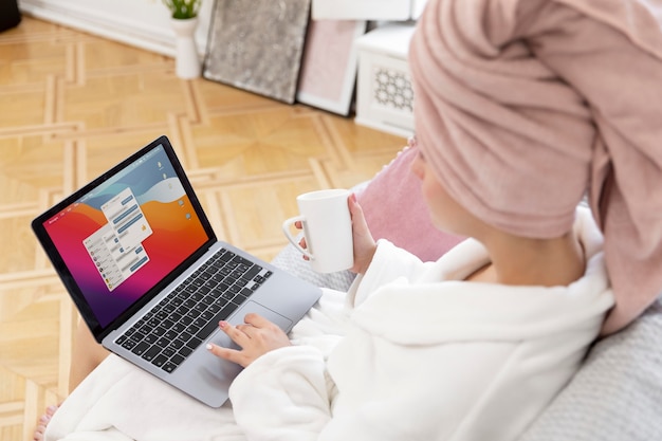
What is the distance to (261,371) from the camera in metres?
1.25

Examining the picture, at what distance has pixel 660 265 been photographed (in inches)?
36.2

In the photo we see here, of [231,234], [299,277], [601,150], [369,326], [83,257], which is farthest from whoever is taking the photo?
[231,234]

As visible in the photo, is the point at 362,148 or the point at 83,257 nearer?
the point at 83,257

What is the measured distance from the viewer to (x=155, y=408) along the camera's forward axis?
4.33 ft

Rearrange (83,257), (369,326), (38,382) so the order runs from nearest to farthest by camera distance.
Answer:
1. (369,326)
2. (83,257)
3. (38,382)

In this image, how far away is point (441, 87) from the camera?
889 mm

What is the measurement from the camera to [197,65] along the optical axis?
3.60m

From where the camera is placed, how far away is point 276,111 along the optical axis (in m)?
3.36

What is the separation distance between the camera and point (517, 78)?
33.7 inches

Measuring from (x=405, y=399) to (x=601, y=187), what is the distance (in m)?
0.35

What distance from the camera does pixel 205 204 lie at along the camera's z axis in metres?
2.80

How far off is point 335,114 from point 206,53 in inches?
26.6

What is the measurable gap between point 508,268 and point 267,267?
694 mm

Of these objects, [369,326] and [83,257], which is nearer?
[369,326]

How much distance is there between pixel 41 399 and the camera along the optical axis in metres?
2.05

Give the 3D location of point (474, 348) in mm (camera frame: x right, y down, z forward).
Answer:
(174, 155, 995)

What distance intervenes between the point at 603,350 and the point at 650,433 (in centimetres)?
11

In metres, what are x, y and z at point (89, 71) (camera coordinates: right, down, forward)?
(-1.08, -0.67, 3.66)

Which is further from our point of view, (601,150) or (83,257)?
(83,257)

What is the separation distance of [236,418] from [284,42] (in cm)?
233

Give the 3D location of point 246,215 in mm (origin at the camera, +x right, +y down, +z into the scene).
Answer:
(-282, -18, 2754)

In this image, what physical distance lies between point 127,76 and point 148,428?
8.54 feet
